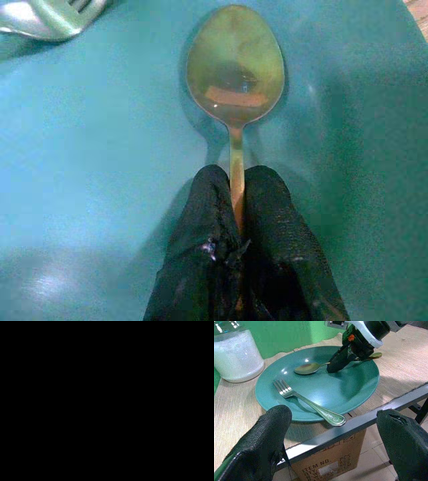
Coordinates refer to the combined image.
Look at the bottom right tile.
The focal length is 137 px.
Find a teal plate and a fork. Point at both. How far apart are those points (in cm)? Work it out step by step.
Teal plate: pixel (348, 392), depth ≈ 25.2 cm
Fork: pixel (306, 401), depth ≈ 21.4 cm
Difference in the image plane ≈ 7.4 cm
Depth difference = 25.2 - 21.4 = 3.8 cm
Total distance = sqrt(difference in the image plane^2 + depth difference^2) = sqrt(7.4^2 + 3.8^2) = 8.3 cm
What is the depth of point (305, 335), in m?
0.423
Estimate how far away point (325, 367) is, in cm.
32.0
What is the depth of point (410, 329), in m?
0.441
